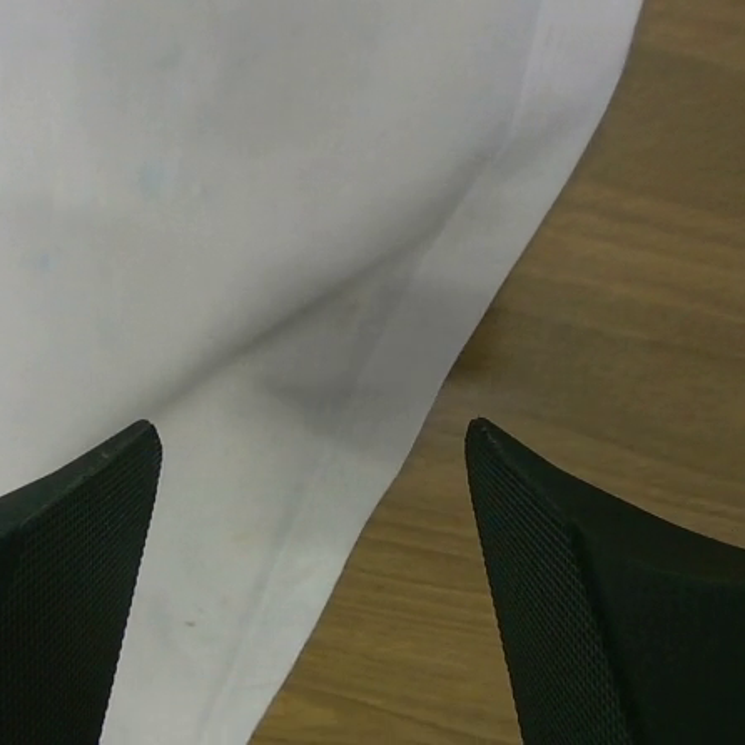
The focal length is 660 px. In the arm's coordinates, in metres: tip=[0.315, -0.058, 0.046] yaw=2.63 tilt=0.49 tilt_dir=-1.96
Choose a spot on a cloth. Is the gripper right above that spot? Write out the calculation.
Cloth: pixel (217, 192)
Spot straight below the gripper: (320, 371)
Gap right in the image ≈ -0.025 m
Gap up in the image ≈ 0.049 m
Image right, in the arm's axes = (cos(yaw), sin(yaw)) = (cos(2.63), sin(2.63)) = (-0.872, 0.490)
Image up, in the arm's axes = (-sin(yaw), cos(yaw)) = (-0.490, -0.872)
Move = gap right × image right + gap up × image up = -0.025 × (-0.872, 0.490) + 0.049 × (-0.490, -0.872) = (-0.002, -0.055) m
Goal = tip + move = (0.315, -0.058) + (-0.002, -0.055) = (0.313, -0.113) m
Length of the move = √((-0.002)² + (-0.055)²) = 0.055 m
Lined up (within 0.02 m)? 0.055 ≥ 0.02, so no
